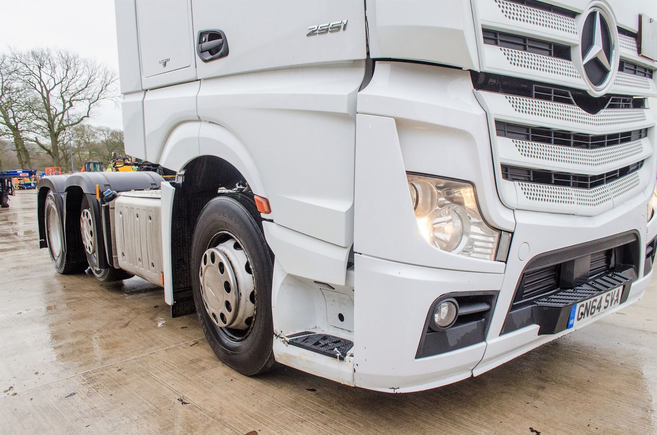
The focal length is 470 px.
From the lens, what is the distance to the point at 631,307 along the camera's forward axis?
4.02 m

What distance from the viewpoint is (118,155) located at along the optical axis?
37.7 meters

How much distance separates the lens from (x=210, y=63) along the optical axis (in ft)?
8.50

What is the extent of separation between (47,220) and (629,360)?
6.22 metres

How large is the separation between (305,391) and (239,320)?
53cm

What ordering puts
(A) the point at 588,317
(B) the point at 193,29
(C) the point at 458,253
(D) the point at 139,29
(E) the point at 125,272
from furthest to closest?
(E) the point at 125,272 → (D) the point at 139,29 → (B) the point at 193,29 → (A) the point at 588,317 → (C) the point at 458,253

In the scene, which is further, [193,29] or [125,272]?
[125,272]

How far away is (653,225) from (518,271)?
131 centimetres

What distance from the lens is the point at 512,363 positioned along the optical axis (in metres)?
2.90

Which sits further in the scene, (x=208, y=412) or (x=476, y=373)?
(x=208, y=412)

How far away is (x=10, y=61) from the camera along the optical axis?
3419 cm

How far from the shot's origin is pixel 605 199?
2.23 meters

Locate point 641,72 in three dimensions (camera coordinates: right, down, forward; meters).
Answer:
(1.69, -0.78, 2.51)

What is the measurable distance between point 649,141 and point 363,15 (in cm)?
189

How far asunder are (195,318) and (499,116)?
10.1ft

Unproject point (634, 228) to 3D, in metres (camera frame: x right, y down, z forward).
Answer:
(1.61, 0.06, 2.45)

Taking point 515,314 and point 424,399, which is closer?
point 515,314

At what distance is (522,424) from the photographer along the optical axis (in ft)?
7.24

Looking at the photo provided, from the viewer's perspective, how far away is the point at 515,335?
2035 mm

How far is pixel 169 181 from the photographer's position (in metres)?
3.16

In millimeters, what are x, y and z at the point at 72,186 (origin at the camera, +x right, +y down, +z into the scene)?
(-2822, -343, 5133)

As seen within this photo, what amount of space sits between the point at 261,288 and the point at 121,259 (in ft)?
7.76

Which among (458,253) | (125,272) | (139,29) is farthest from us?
(125,272)
